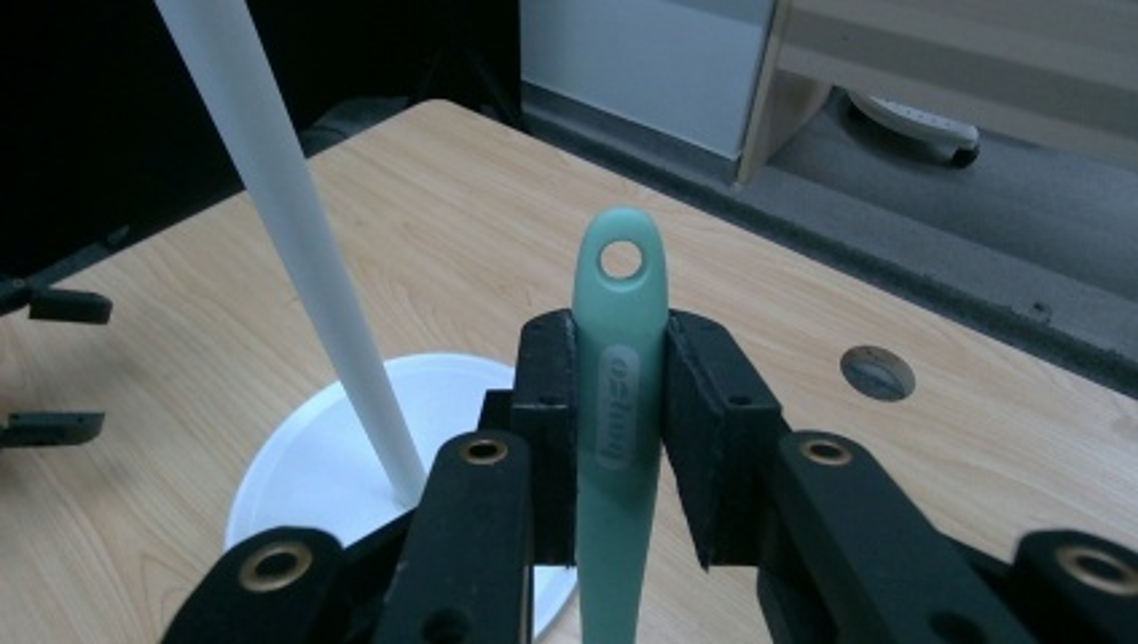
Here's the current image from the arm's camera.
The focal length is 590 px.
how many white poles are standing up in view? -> There's one white pole.
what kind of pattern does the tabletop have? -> It has a light wood-grain pattern.
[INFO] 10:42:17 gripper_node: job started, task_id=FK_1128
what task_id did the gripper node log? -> FK_1128
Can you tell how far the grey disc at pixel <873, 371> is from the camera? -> 42.0 cm
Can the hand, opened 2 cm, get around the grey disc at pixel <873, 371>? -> No
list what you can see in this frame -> A green handle with a hole in its end held in black gripper jaws, a white pole on a round white base, a wooden table with a round hole, another black gripper's tips at the left, and a grey floor with wooden furniture behind.
